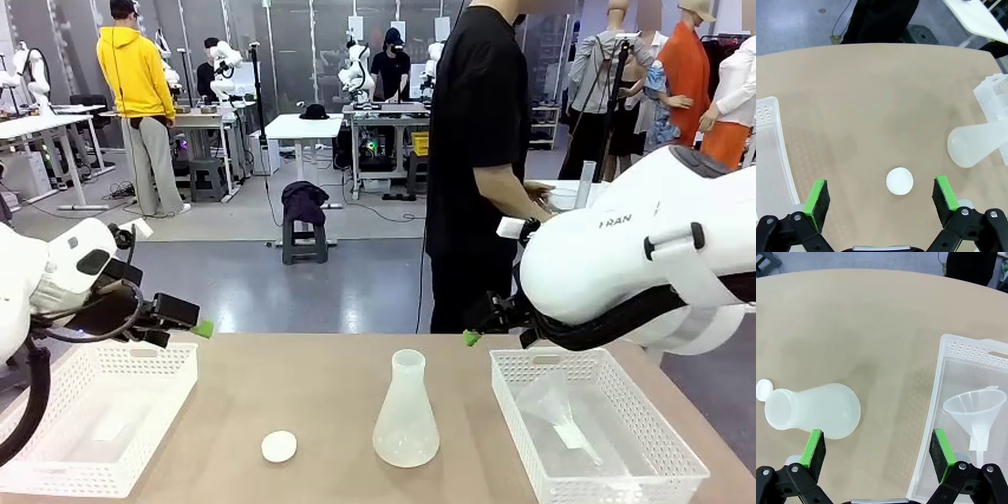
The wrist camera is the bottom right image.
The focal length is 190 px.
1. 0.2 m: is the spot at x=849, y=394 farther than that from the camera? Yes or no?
yes
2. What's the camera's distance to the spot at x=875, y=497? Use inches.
12.3 in
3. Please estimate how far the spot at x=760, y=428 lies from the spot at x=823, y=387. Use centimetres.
24.3 cm
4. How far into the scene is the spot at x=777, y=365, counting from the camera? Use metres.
0.406 m
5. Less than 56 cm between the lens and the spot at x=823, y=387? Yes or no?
yes
